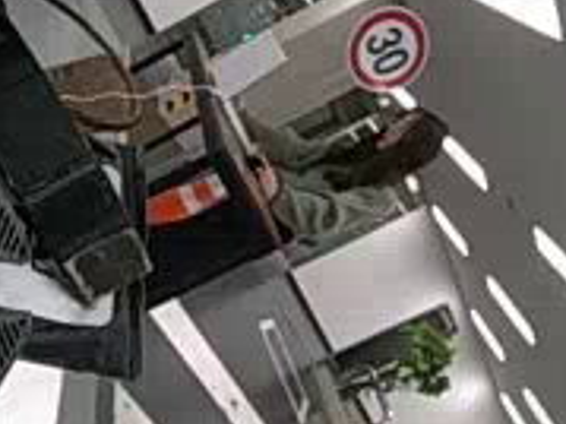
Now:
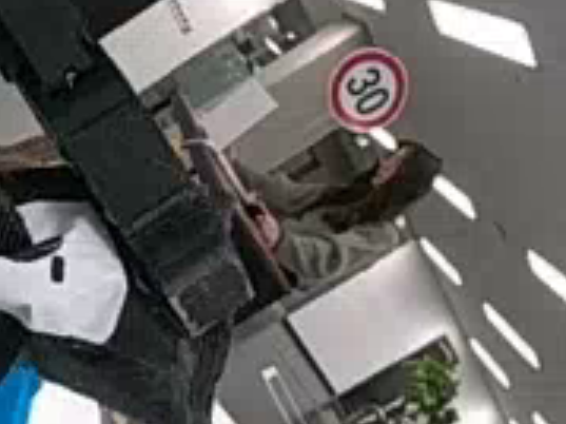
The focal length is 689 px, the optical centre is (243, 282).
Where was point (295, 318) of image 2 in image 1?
[300, 272]
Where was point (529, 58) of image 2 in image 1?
[556, 31]
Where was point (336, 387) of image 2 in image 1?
[334, 345]
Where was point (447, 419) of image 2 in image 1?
[438, 386]
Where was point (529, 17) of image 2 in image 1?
out of view
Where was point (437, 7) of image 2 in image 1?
out of view
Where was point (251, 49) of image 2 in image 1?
out of view
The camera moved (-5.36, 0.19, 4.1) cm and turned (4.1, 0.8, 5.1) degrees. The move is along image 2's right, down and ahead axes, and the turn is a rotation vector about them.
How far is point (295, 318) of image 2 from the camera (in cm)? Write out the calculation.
In image 1: (300, 272)
Lens distortion: small
Corrected for the turn = (300, 272) rotated by (-4.1, -0.8, -5.1) degrees = (291, 317)
Shift in x = 291 - 295 = -4 px, too small to triangulate
Estimated depth ≈ 792.7 cm
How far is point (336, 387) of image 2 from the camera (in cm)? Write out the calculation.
In image 1: (334, 345)
Lens distortion: small
Corrected for the turn = (334, 345) rotated by (-4.1, -0.8, -5.1) degrees = (332, 387)
Shift in x = 332 - 336 = -4 px, too small to triangulate
Estimated depth ≈ 783.1 cm
